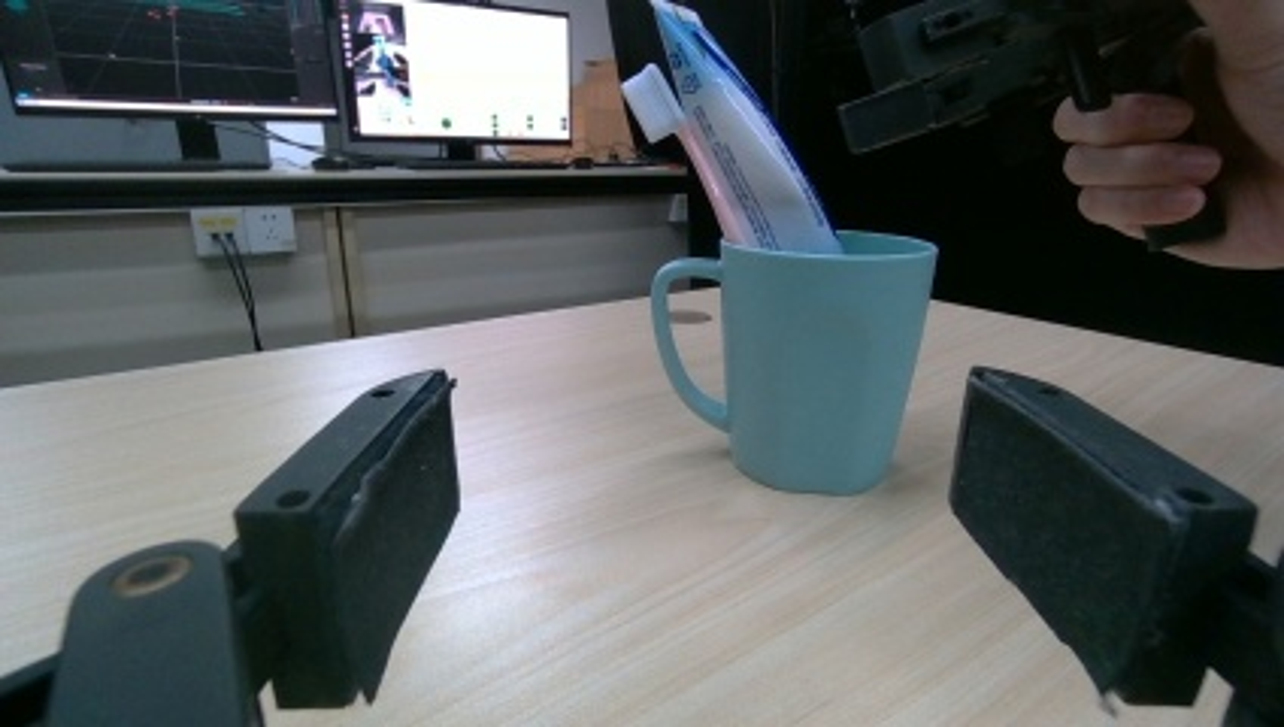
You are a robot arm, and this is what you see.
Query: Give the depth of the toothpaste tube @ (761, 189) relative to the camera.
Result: 0.265 m or so.
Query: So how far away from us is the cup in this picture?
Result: The camera is 0.245 m from the cup.
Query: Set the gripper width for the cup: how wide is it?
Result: Roughly 0.106 m.
